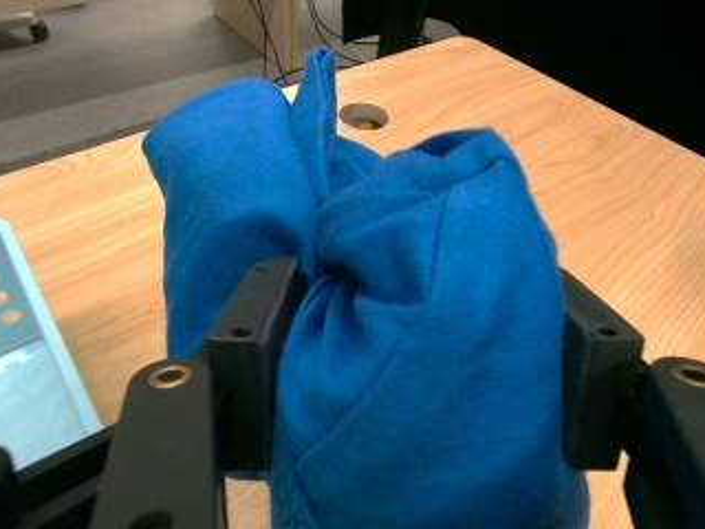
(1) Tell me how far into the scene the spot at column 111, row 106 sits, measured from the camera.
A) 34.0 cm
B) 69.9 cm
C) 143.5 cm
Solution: C
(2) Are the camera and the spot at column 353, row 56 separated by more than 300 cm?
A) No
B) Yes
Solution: A
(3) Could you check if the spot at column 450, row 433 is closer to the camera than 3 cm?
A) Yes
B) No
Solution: B
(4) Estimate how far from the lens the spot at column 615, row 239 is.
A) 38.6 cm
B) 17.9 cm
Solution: A
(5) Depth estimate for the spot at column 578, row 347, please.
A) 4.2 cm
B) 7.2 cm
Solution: B
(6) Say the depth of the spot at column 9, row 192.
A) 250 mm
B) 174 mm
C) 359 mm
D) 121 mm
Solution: C
